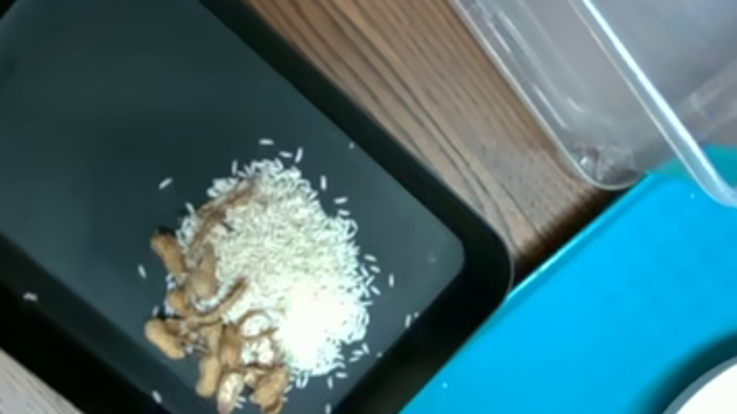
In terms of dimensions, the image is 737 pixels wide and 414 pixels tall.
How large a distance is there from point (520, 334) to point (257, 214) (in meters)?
0.152

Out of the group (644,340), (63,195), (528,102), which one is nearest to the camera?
(63,195)

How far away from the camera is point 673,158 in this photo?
1.144 feet

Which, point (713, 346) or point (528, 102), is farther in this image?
point (713, 346)

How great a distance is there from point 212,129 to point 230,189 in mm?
30

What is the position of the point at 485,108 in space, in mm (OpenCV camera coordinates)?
(57, -48, 345)

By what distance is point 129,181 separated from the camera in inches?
12.55

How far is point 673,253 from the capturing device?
0.366 meters

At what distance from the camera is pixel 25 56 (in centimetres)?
30.5

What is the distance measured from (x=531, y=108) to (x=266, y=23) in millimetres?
134

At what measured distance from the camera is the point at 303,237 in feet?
1.068

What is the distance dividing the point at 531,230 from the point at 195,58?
7.41 inches

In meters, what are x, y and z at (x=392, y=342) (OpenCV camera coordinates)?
(0.012, 0.070, 0.347)

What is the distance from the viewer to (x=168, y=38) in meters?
0.315

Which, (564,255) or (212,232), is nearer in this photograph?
(212,232)

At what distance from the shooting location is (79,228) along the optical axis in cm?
31.8

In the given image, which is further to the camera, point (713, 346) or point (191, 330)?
point (713, 346)

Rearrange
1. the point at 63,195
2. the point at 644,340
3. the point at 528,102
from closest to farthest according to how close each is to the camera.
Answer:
the point at 63,195, the point at 528,102, the point at 644,340

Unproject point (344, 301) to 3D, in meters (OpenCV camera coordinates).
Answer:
(-0.013, 0.048, 0.338)

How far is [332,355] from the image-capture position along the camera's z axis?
1.120ft

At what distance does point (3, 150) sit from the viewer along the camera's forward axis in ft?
1.013

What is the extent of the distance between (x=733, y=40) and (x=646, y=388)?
0.183 m

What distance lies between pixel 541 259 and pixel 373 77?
127 millimetres
